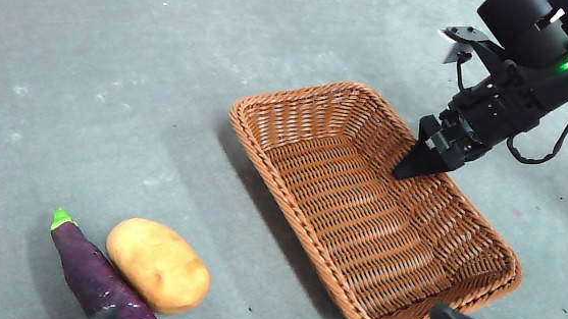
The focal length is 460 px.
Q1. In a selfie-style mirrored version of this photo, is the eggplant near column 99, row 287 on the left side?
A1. no

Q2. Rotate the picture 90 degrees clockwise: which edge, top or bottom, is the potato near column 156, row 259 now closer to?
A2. top

